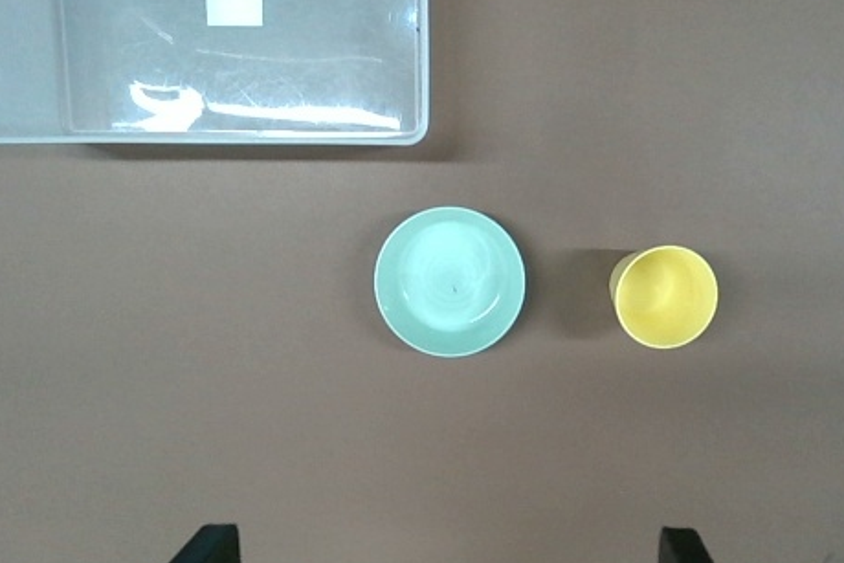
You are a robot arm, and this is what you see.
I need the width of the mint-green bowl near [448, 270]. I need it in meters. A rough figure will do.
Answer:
0.12 meters
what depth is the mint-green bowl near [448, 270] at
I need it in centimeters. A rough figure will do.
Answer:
60 centimeters
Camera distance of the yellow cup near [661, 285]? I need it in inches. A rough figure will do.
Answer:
23 inches
